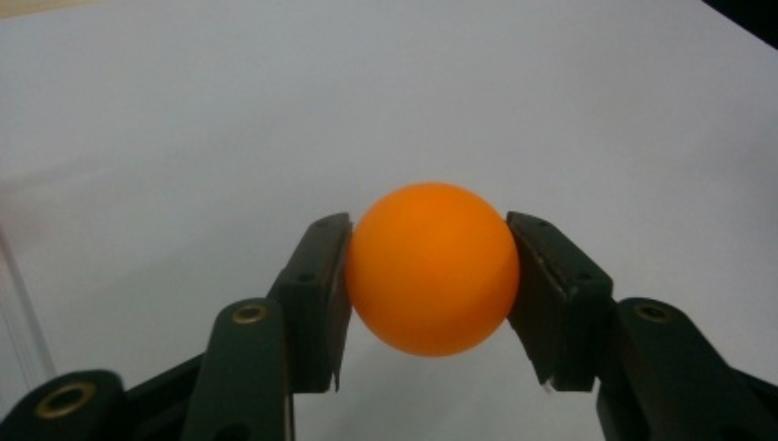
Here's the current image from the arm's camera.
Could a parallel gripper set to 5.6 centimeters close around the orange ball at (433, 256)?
Yes.
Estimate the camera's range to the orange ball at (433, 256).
About 6.8 centimeters from the camera.
